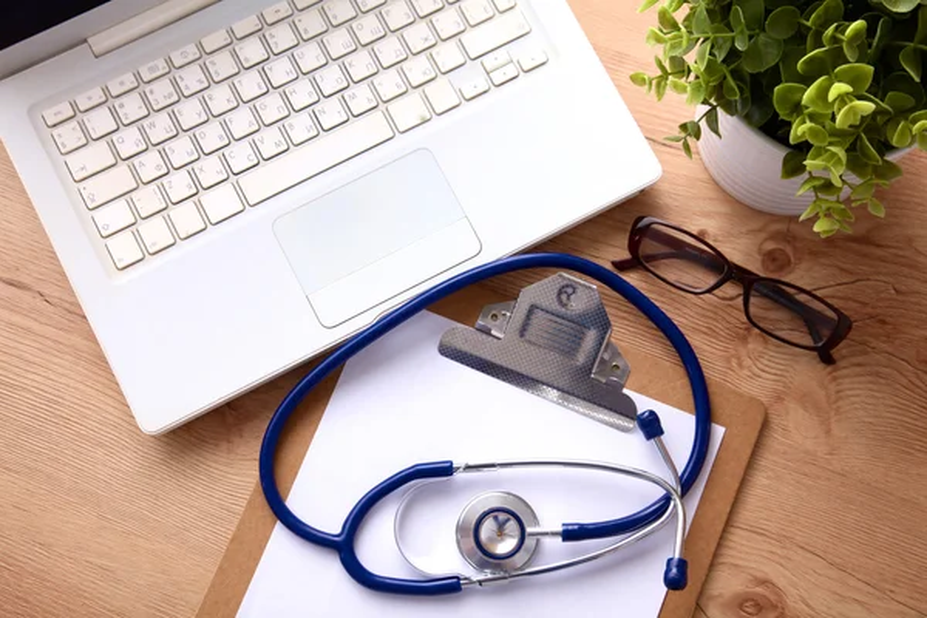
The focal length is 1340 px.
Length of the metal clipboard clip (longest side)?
12.0 centimeters
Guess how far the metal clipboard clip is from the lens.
81.8 centimeters
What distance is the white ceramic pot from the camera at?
78.0 centimeters
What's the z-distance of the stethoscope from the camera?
79.4 centimeters
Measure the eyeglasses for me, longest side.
14.5 centimeters
